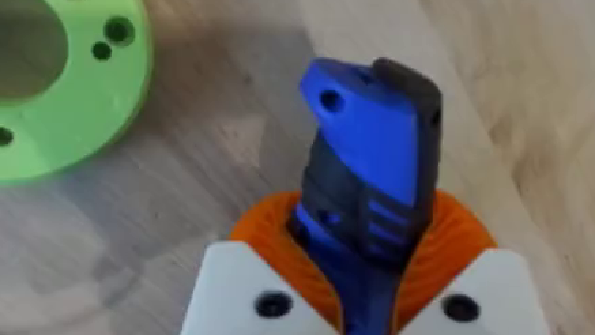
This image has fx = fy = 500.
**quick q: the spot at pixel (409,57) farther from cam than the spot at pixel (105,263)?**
yes

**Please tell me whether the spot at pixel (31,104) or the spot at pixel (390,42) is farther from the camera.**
the spot at pixel (390,42)

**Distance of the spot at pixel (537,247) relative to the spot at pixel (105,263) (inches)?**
~10.9 in

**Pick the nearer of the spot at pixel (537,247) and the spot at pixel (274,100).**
the spot at pixel (274,100)

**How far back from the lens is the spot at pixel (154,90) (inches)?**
~8.0 in

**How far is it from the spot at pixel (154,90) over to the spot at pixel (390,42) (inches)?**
~4.6 in

